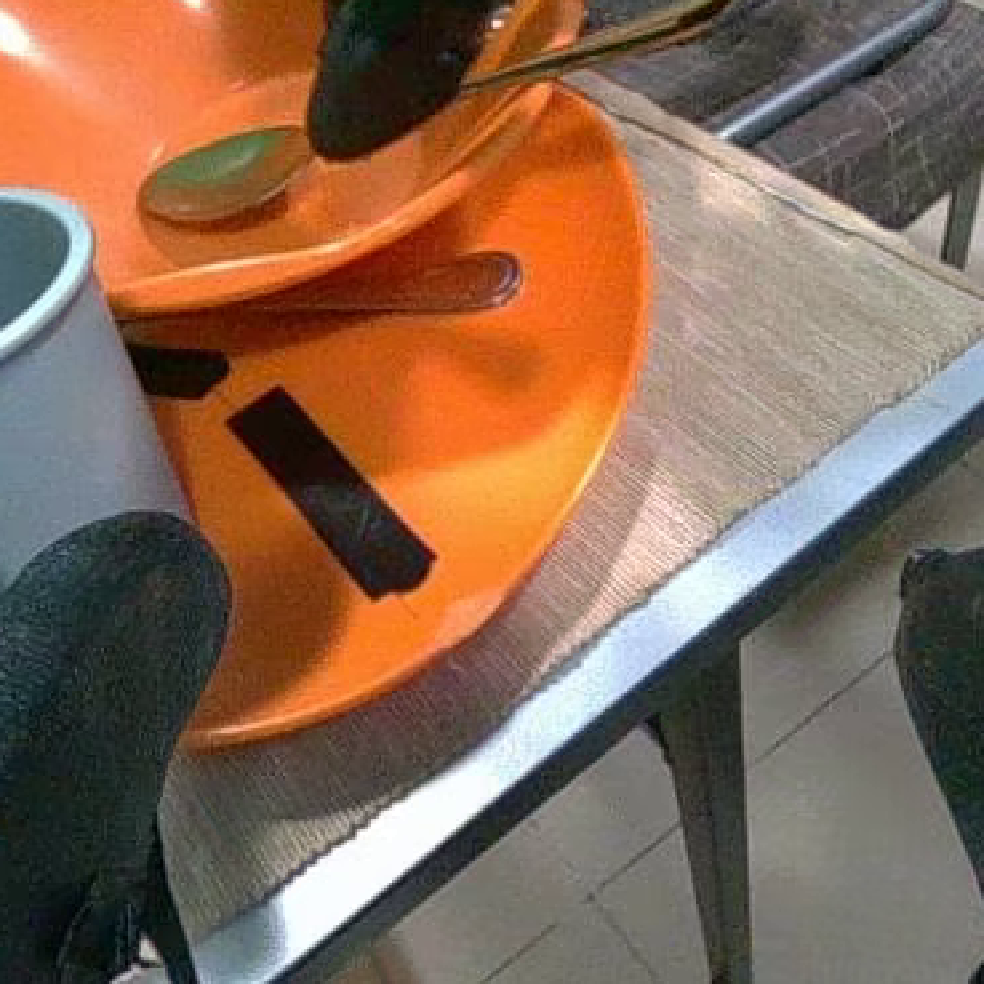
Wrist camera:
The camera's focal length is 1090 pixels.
Input: Edge to edge, how wide is the black strip at (388, 558) (mm)?
Output: 16
Input: In terms of depth, which comes first from the camera: the black strip at (388, 558) or the metal spoon at (228, 177)?
Output: black strip
